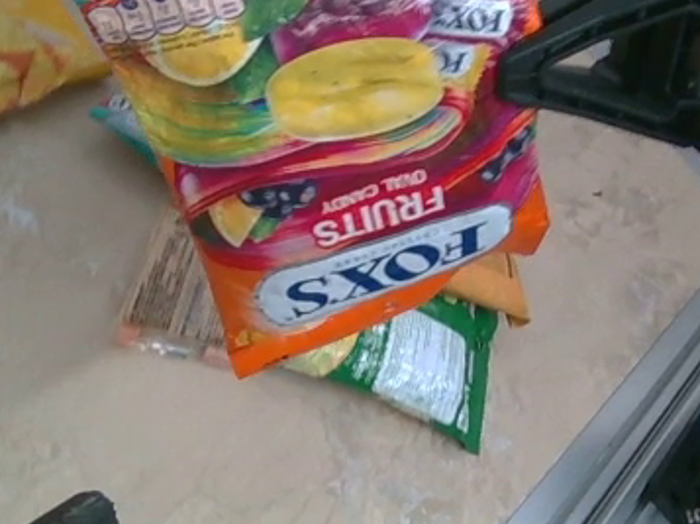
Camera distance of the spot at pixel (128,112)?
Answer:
The depth is 45 centimeters.
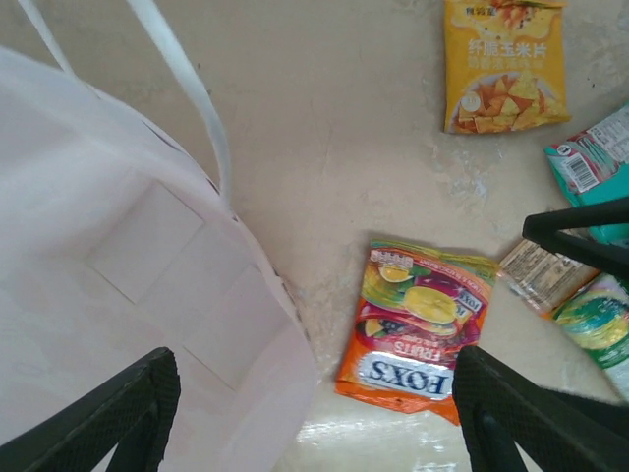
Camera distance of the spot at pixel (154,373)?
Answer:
The depth is 9 centimeters.
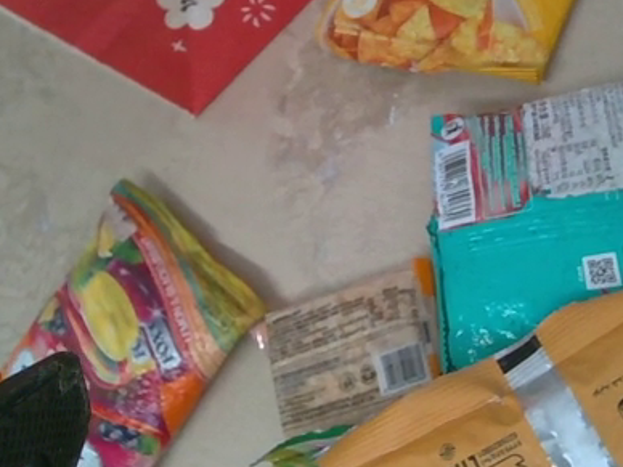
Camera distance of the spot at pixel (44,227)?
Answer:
The depth is 45 centimeters.
